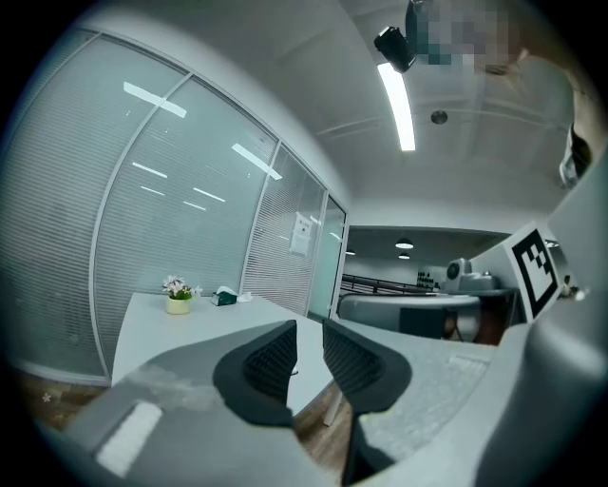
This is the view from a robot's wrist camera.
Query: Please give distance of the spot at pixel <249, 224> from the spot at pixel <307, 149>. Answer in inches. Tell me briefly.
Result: The spot at pixel <249, 224> and the spot at pixel <307, 149> are 51.8 in apart.
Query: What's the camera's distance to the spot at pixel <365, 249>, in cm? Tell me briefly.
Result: The spot at pixel <365, 249> appears at a camera distance of 468.7 cm.
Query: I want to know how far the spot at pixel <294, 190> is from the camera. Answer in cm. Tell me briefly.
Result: The distance from the camera to the spot at pixel <294, 190> is 158.3 cm.
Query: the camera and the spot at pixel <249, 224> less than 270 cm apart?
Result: yes
